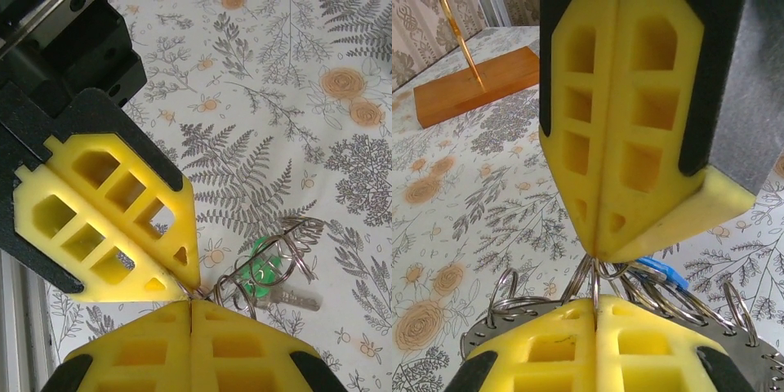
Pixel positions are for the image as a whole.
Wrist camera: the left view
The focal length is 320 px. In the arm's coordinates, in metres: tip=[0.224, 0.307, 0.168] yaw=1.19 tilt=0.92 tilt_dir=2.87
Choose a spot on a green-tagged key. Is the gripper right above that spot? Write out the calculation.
Green-tagged key: pixel (259, 273)
Going straight down, the gripper lands at: (218, 341)
Offset right in the picture ≈ 0.034 m
Offset up in the picture ≈ 0.046 m
Picture right, in the arm's axes = (cos(yaw), sin(yaw)) = (cos(1.19), sin(1.19)) = (0.372, 0.928)
Picture up, in the arm's axes = (-sin(yaw), cos(yaw)) = (-0.928, 0.372)
Move = offset right × picture right + offset up × picture up = 0.034 × (0.372, 0.928) + 0.046 × (-0.928, 0.372) = (-0.030, 0.049) m
Target = tip + move = (0.224, 0.307) + (-0.030, 0.049) = (0.194, 0.356) m
Length of the move = √((-0.030)² + 0.049²) = 0.057 m
Lined up (within 0.02 m)? 0.057 ≥ 0.02, so no
